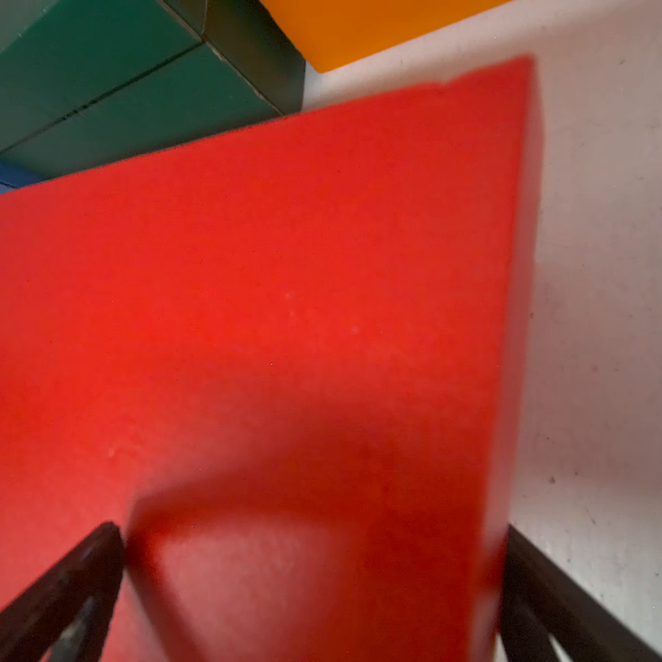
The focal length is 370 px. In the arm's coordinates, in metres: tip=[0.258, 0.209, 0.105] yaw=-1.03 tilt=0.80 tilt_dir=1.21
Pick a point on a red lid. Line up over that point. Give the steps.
Red lid: pixel (224, 287)
Going straight down, the gripper lands at: (310, 542)
Error right in the picture ≈ -0.012 m
Error up in the picture ≈ 0.059 m
Picture right, in the arm's axes = (cos(yaw), sin(yaw)) = (cos(-1.03), sin(-1.03)) = (0.515, -0.857)
Picture up, in the arm's axes = (-sin(yaw), cos(yaw)) = (0.857, 0.515)
Move = error right * picture right + error up * picture up = -0.012 * (0.515, -0.857) + 0.059 * (0.857, 0.515) = (0.044, 0.041) m
Goal = tip + move = (0.258, 0.209) + (0.044, 0.041) = (0.302, 0.250) m
Length of the move = sqrt(0.044^2 + 0.041^2) = 0.060 m
Lined up before the move (within 0.02 m)? 0.060 >= 0.02, so no
